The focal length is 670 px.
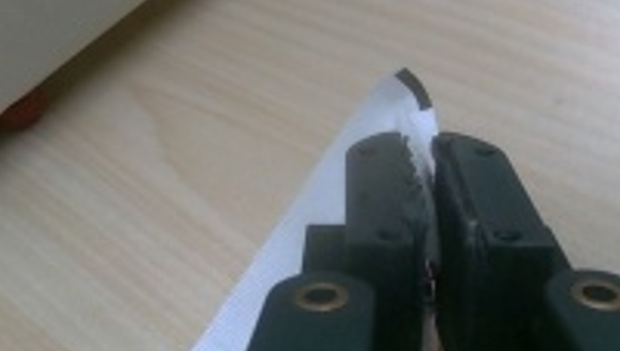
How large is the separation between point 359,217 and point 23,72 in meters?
0.136

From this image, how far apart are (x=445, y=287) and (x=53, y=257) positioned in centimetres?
12.1

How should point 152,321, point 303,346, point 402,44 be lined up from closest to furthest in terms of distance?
point 303,346 → point 152,321 → point 402,44

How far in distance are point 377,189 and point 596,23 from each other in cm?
15.4

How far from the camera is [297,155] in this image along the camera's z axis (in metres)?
0.186

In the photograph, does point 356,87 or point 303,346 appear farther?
point 356,87

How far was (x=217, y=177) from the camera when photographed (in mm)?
185

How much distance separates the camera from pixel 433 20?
21.7 centimetres

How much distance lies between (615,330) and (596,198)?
0.112 m

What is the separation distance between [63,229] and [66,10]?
60 millimetres

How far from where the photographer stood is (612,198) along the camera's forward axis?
0.540ft

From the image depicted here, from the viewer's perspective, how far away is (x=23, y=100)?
198 mm

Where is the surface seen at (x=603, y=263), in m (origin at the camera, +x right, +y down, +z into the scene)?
(0.069, 0.021, 0.154)

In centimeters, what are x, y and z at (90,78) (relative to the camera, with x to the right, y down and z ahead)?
(-6.9, -3.1, 21.7)

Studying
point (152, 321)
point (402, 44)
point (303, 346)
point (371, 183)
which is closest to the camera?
point (303, 346)

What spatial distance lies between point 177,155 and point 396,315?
0.411 feet

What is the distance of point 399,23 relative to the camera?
0.218m

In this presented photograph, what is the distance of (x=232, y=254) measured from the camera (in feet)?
0.553

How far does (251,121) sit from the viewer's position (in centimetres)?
19.7

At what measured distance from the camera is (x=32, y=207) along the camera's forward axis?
0.186 metres

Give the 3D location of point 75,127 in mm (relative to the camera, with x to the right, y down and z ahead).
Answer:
(-69, -14, 204)

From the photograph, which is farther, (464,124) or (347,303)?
(464,124)

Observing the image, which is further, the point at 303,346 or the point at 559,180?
the point at 559,180
